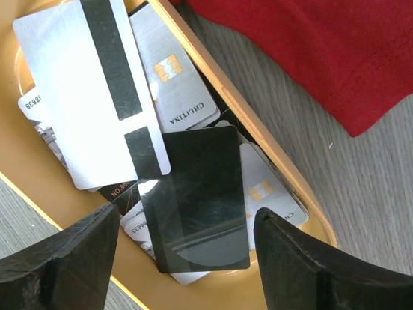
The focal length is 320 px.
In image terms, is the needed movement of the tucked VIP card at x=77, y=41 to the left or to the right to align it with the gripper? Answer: right
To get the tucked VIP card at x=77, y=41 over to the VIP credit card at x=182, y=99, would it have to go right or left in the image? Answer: right
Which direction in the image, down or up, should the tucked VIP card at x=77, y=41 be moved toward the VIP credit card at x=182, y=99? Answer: down
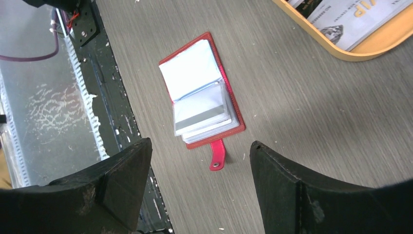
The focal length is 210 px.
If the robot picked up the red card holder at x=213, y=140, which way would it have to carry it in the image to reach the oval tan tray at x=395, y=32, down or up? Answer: up
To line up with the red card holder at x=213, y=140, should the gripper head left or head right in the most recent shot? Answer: right
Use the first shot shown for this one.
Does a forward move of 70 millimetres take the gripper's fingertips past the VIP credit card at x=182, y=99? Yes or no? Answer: yes
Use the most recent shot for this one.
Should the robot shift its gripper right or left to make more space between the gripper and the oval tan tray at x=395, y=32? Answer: left
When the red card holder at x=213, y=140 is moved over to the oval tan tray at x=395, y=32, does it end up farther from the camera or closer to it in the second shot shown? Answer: closer
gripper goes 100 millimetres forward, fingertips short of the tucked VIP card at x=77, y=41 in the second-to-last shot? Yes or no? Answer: no
